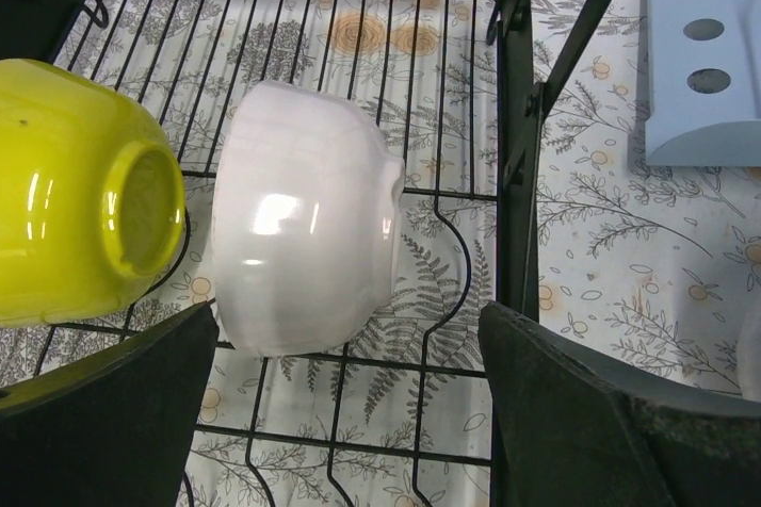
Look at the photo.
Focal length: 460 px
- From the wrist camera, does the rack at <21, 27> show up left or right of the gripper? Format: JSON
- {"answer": "left"}
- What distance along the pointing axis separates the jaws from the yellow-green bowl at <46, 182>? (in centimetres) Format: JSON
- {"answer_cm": 3.5}
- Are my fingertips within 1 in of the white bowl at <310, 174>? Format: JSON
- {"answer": false}
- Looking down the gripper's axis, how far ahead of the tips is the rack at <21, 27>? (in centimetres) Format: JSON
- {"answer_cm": 18.5}
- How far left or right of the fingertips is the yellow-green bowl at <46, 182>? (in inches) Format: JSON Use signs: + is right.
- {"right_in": -3.9}
